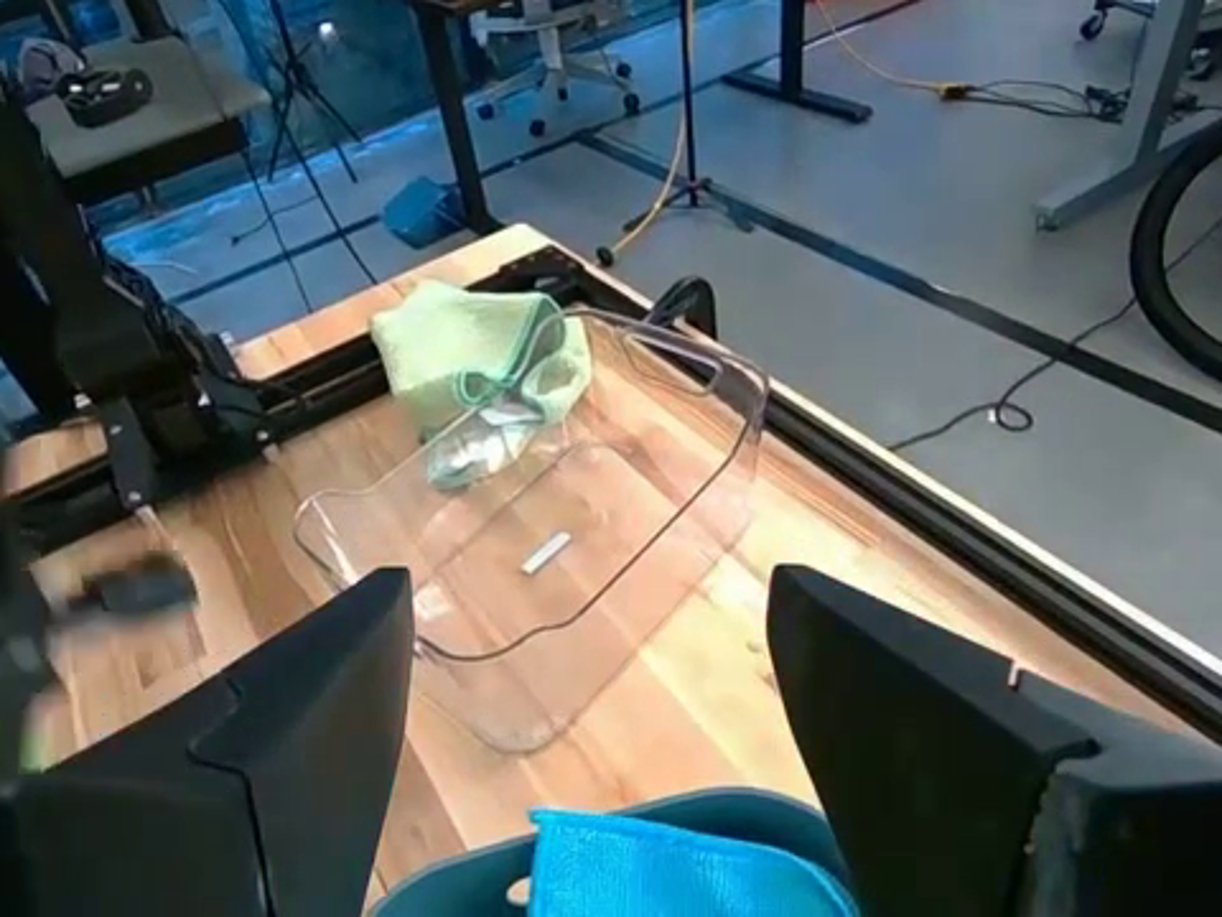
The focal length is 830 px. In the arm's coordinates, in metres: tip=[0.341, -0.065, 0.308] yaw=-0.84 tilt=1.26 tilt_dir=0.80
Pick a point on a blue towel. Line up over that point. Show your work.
Blue towel: at (619, 867)
Going straight down, the gripper lands: below the picture
Offset right in the picture ≈ -0.020 m
Offset up in the picture ≈ 0.057 m
Picture right, in the arm's axes = (cos(yaw), sin(yaw)) = (cos(-0.84), sin(-0.84)) = (0.667, -0.745)
Picture up, in the arm's axes = (-sin(yaw), cos(yaw)) = (0.745, 0.667)
Move = offset right × picture right + offset up × picture up = -0.020 × (0.667, -0.745) + 0.057 × (0.745, 0.667) = (0.029, 0.053) m
Target = tip + move = (0.341, -0.065) + (0.029, 0.053) = (0.370, -0.012) m
Distance to move = √(0.029² + 0.053²) = 0.060 m
Lined up before the move (within 0.02 m)? 0.060 ≥ 0.02, so no
